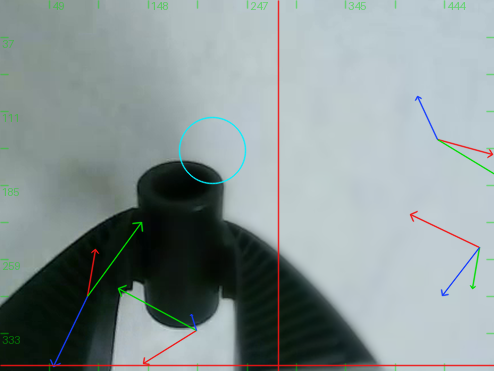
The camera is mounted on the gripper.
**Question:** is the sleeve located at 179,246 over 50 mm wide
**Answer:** No

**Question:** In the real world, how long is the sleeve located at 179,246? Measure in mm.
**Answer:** ~42 mm

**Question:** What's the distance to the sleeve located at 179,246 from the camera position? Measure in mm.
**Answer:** ~117 mm

